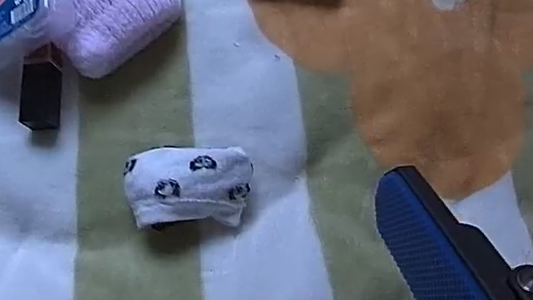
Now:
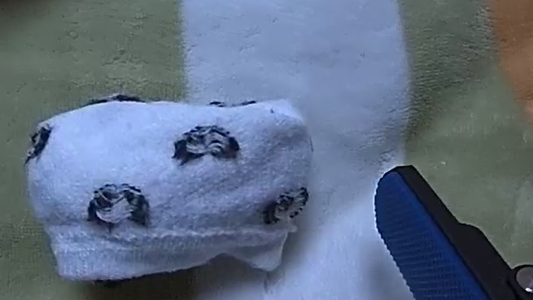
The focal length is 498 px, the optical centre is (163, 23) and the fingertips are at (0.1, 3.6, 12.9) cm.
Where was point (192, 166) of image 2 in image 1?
[197, 171]
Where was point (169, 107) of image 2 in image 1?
[188, 149]
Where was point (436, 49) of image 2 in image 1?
[320, 121]
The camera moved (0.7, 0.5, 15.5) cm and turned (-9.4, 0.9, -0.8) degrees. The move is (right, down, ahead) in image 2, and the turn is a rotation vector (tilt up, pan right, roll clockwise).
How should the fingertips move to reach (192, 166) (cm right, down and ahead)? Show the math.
In image 1: (197, 171)
Lens distortion: too large to triangulate
Estimated depth: about 10.4 cm
Right of the camera = (x - centre x) * depth / focal length = (192 - 163) * 10.4 / 498 = 0.6 cm
Down from the camera = (y - centre y) * depth / focal length = (166 - 23) * 10.4 / 498 = 3.0 cm
From the fingertips = (right, down, depth) - fingertips = (0.6, 3.0, 10.4) - (0.1, 3.6, 12.9) = (0.5, -0.6, -2.5) cm
Is that point where the fingertips would close? maybe
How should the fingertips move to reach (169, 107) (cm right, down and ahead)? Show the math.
In image 1: (188, 149)
Lens distortion: too large to triangulate
Estimated depth: about 11.4 cm
Right of the camera = (x - centre x) * depth / focal length = (169 - 163) * 11.4 / 498 = 0.1 cm
Down from the camera = (y - centre y) * depth / focal length = (107 - 23) * 11.4 / 498 = 1.9 cm
From the fingertips = (right, down, depth) - fingertips = (0.1, 1.9, 11.4) - (0.1, 3.6, 12.9) = (0.0, -1.7, -1.5) cm
Is that point where the fingertips would close? no
